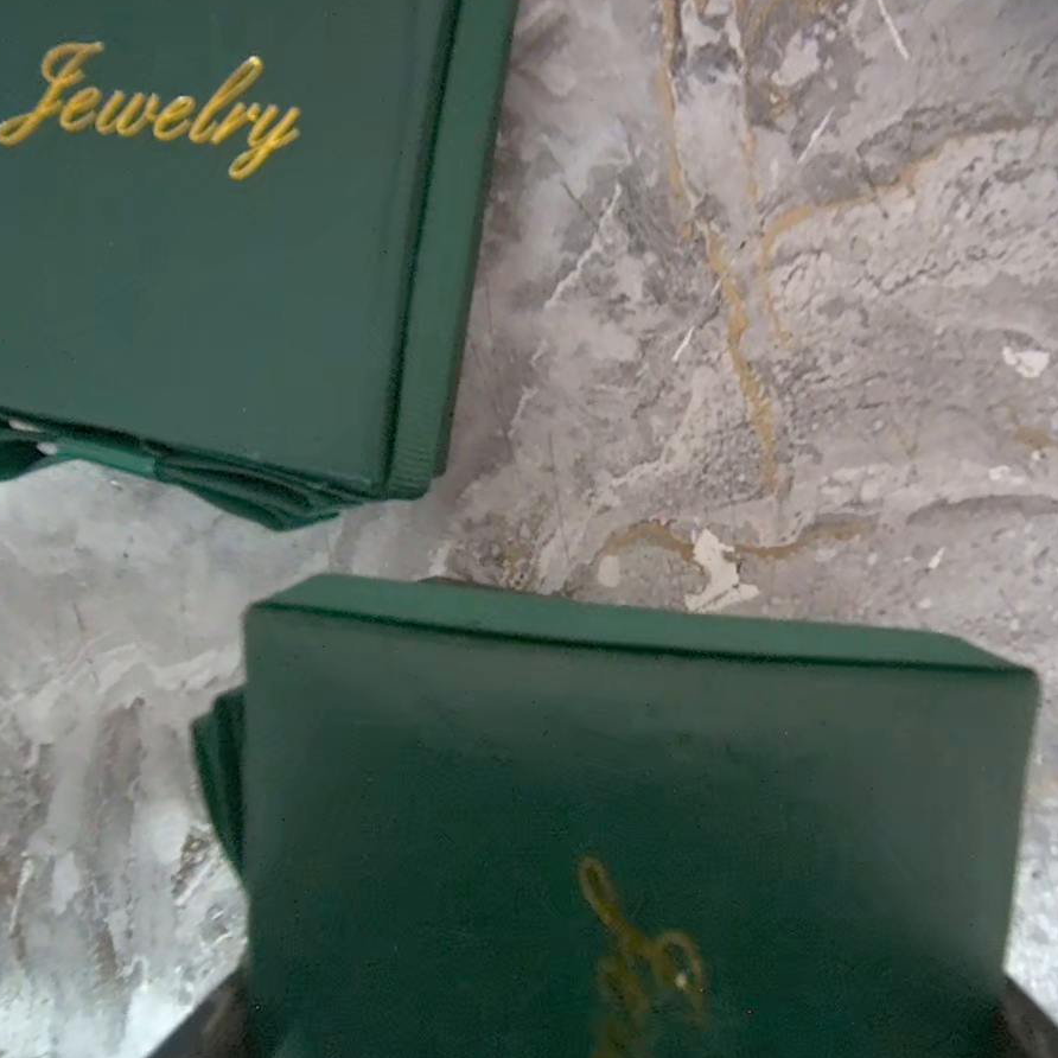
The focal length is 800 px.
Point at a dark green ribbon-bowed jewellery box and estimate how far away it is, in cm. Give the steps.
Pixel: (629, 855)
Opposite edges: (248, 923), (1002, 979)
Span in the image = √((1002 - 248)² + (979 - 923)²) = 756 px
Real span ≈ 8.1 cm
Distance from the camera = focal length · real span / span in the image = 800 · 8.1 / 756 = 8.6 cm
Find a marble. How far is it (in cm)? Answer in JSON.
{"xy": [961, 267], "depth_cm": 13.3}
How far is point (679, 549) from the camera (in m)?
0.141
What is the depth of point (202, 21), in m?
0.110
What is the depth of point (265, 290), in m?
0.110
